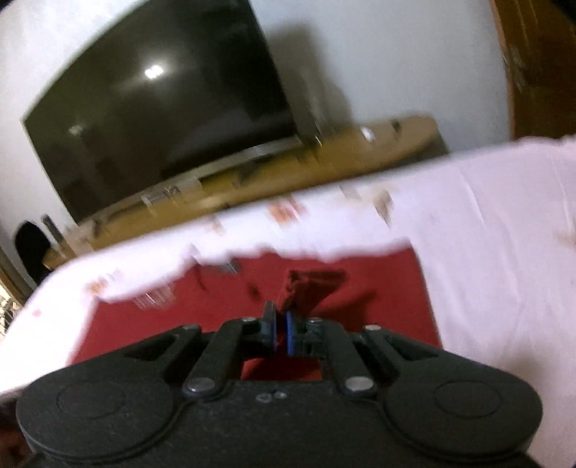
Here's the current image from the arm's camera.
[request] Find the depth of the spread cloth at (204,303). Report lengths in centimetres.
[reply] 31.6 centimetres
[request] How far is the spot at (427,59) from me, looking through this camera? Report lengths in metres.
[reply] 0.755 metres
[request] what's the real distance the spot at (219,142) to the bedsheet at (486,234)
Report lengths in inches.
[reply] 31.8 inches
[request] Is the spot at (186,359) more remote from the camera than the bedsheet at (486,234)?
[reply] no
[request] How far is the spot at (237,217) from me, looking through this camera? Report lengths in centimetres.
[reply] 47.1 centimetres
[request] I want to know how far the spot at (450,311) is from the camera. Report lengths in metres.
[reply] 0.205 metres
